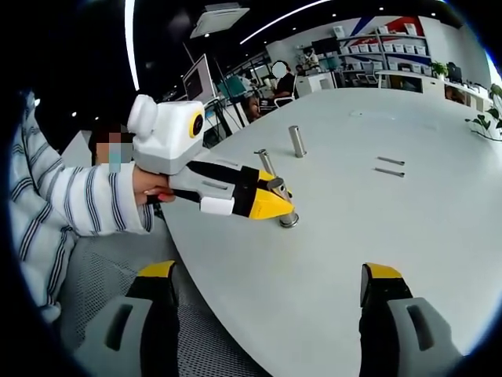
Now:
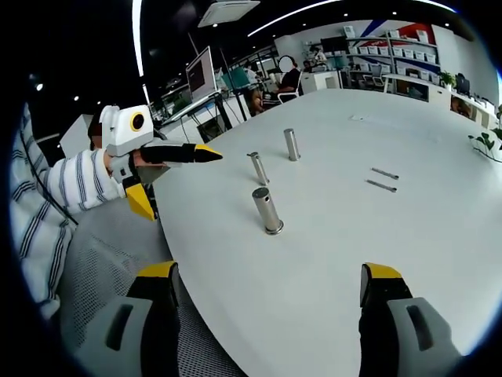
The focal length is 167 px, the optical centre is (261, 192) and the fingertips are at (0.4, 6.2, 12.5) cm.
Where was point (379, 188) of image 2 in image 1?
[387, 175]
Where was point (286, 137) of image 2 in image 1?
[291, 134]
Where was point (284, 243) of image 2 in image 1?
[297, 237]
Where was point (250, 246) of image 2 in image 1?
[263, 241]
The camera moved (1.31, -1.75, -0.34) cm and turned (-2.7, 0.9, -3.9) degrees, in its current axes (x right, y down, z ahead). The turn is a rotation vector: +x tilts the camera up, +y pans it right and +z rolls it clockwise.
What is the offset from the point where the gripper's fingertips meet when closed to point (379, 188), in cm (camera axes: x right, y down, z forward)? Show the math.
Match in image 1: (387, 175)
Lens distortion: too large to triangulate
Depth by eye ≈ 20.9 cm
Right of the camera ≈ 18.2 cm
Down from the camera ≈ -0.6 cm
From the fingertips = (right, down, depth) - fingertips = (18.2, -0.6, 20.9) - (0.4, 6.2, 12.5) = (17.8, -6.8, 8.4) cm
Would the fingertips close on that exact spot? no
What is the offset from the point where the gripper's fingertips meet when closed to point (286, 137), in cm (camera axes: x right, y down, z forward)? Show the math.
Match in image 1: (291, 134)
Lens distortion: small
Corrected for the turn = (291, 134) rotated by (2.7, -0.9, 3.9) degrees = (293, 127)
Disparity in y = 127 - 137 = -10 px
Pixels from centre = 127 - 192 = -65 px
Depth = (focal length * move down - pixels from centre * move ahead) / disparity = (167 * (-1.75) - (-65) * (-0.34)) / (-10) = (-292.25 - 22.1) / (-10) = -314.35 / (-10) = 31.4 cm
Right of the camera ≈ 5.0 cm
Down from the camera ≈ -10.8 cm
From the fingertips = (right, down, depth) - fingertips = (5.0, -10.8, 31.4) - (0.4, 6.2, 12.5) = (4.6, -17.0, 18.9) cm
Would the fingertips close on that exact spot? no
